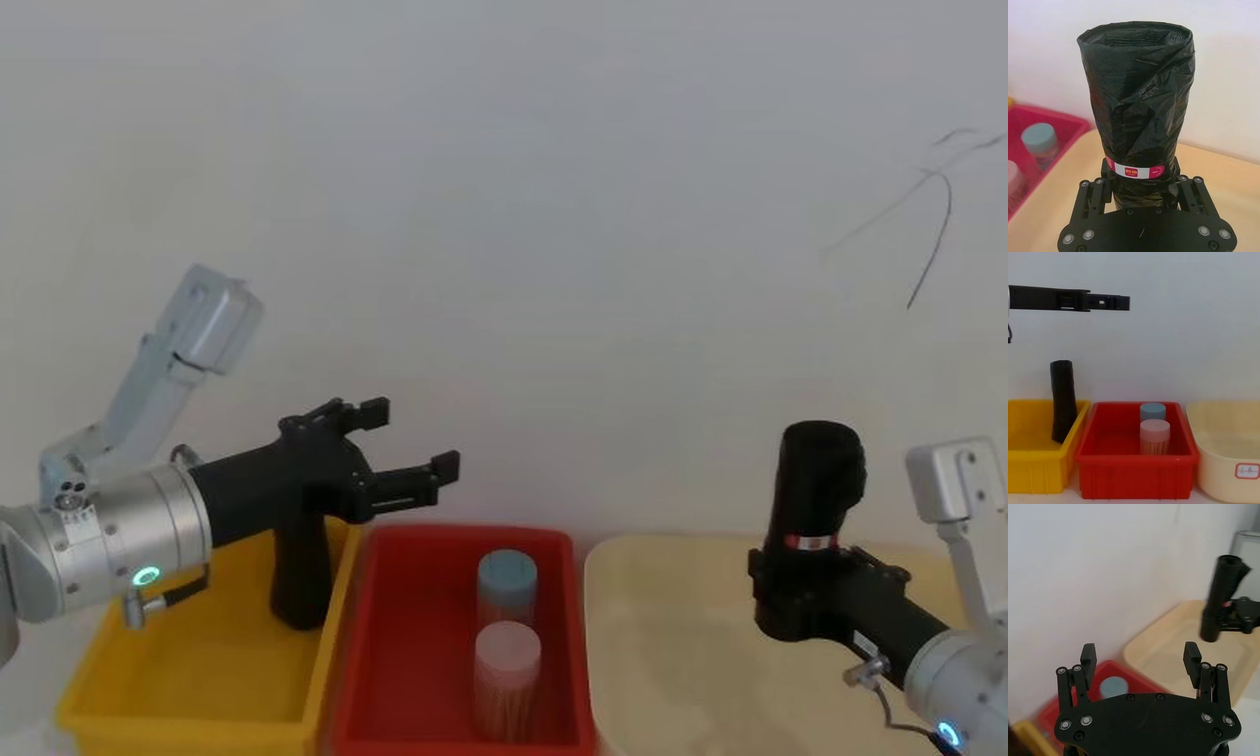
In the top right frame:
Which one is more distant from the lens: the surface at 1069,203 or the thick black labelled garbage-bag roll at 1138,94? the surface at 1069,203
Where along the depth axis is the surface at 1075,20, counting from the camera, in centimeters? 27.5 cm
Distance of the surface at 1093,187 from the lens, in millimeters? 145 mm
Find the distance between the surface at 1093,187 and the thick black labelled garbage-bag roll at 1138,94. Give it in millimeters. 86 mm
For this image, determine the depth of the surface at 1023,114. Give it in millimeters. 405 mm
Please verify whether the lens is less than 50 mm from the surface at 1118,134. no
